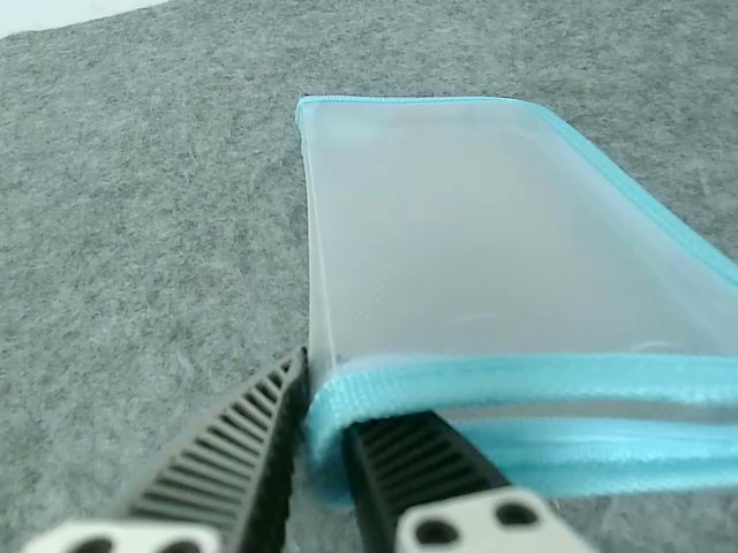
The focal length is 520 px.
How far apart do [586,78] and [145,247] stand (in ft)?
0.728

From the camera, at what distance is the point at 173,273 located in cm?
22.2

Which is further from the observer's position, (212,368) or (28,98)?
(28,98)

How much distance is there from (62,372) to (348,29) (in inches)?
8.87

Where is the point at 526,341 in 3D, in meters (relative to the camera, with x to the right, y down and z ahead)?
(0.052, 0.021, 0.172)

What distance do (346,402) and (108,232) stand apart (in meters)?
0.183

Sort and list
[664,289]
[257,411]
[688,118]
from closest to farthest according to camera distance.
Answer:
[257,411]
[664,289]
[688,118]

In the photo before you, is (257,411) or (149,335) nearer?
(257,411)

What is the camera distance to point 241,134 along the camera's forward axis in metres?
0.258

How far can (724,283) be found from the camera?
0.185m

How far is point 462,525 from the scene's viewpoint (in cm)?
7.0

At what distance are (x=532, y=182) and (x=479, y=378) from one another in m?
0.132

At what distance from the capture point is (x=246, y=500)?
80mm

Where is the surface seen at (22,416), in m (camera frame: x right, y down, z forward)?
(-0.131, 0.052, 0.198)

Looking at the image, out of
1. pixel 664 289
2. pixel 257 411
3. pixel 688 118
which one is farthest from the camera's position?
pixel 688 118

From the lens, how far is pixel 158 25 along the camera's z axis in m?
0.307

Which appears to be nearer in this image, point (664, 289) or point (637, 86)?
point (664, 289)

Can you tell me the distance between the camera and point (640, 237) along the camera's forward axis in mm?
197

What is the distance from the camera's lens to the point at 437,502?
8.0cm

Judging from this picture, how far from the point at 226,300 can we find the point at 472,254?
0.331ft

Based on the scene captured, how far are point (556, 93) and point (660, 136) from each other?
51mm

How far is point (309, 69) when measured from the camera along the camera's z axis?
27.8 cm

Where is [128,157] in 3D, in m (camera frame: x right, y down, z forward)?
(-0.118, -0.060, 0.257)
